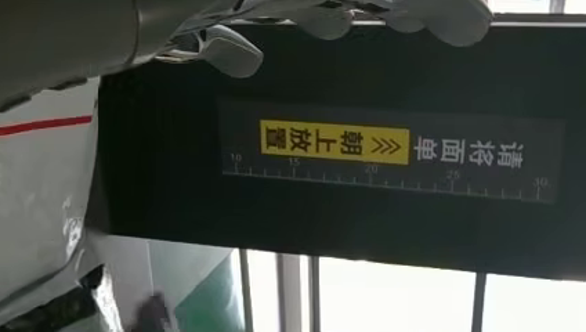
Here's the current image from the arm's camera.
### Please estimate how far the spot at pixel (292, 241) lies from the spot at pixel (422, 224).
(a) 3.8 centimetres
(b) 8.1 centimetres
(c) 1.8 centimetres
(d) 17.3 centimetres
(b) 8.1 centimetres

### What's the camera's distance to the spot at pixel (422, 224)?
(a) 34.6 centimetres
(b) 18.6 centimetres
(a) 34.6 centimetres

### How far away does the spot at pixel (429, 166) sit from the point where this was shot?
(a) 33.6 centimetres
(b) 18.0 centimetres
(a) 33.6 centimetres

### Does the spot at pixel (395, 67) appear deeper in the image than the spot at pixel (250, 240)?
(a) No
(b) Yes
(a) No

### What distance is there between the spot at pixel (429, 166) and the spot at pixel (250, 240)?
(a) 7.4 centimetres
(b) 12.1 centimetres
(b) 12.1 centimetres

